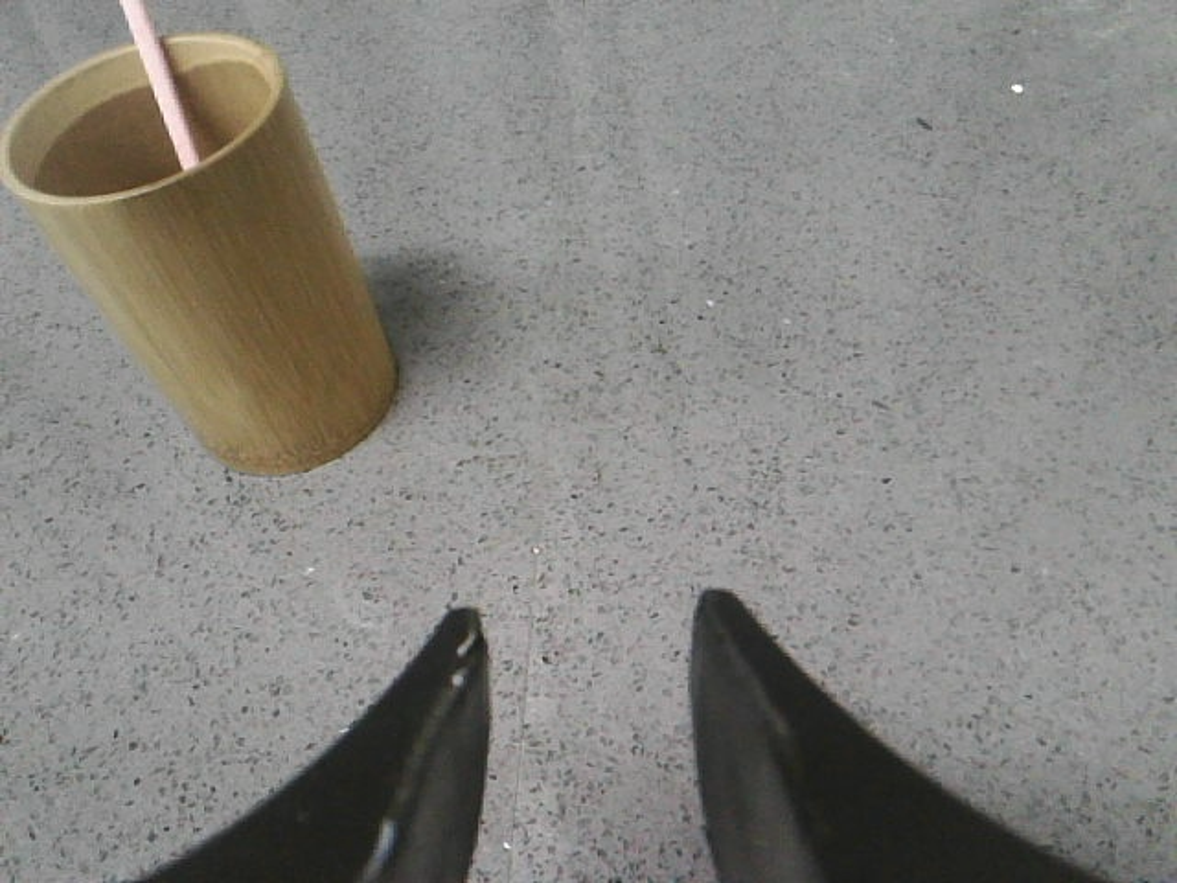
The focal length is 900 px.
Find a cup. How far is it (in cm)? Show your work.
Pixel: (217, 265)
Opposite edges: (114, 329), (323, 173)
Span in pixels = √((323 - 114)² + (329 - 173)²) = 261 px
True span ≈ 7.8 cm
Depth = focal length · true span / span in pixels = 900 · 7.8 / 261 = 26.9 cm
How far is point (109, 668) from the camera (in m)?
0.295
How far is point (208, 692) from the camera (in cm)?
28.7
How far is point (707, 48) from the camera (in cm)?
48.8
